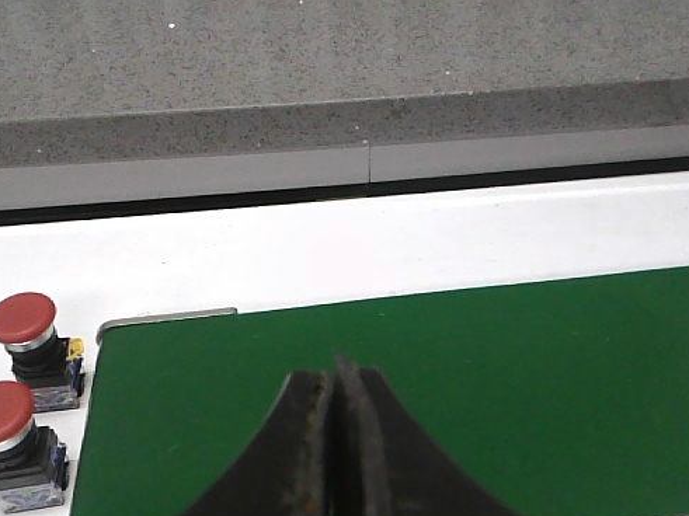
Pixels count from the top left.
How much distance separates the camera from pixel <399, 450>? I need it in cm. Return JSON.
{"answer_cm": 9}
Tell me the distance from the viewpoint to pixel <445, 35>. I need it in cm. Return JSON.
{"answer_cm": 59}
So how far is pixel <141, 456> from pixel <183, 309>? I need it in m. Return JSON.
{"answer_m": 0.17}
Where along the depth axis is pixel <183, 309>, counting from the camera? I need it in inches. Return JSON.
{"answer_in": 19}
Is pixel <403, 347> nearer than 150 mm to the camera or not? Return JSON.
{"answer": false}
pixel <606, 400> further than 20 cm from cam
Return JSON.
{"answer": true}
